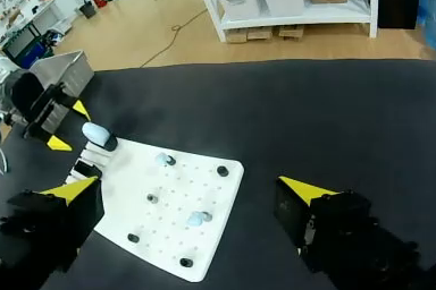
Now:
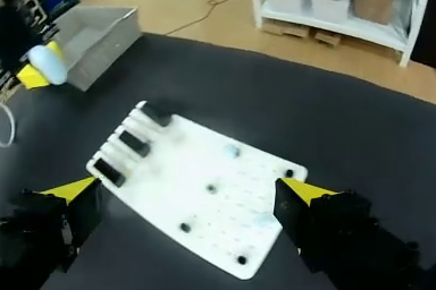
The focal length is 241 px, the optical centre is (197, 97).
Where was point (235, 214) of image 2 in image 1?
[176, 219]
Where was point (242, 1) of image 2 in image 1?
[203, 20]
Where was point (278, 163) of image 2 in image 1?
[213, 163]
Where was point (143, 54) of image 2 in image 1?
[96, 91]
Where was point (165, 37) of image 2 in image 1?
[112, 71]
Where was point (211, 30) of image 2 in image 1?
[179, 54]
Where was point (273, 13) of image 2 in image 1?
[232, 22]
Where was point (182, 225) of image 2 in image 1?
[131, 236]
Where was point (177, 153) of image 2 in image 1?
[124, 172]
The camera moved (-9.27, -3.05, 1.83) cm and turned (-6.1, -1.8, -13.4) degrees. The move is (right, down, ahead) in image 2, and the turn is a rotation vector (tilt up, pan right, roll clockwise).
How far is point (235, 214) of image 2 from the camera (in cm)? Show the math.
In image 1: (176, 219)
Lens distortion: too large to triangulate
Estimated depth ≈ 26.2 cm
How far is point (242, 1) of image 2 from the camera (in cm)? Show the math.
In image 1: (203, 20)
Lens distortion: too large to triangulate
Estimated depth ≈ 210.6 cm
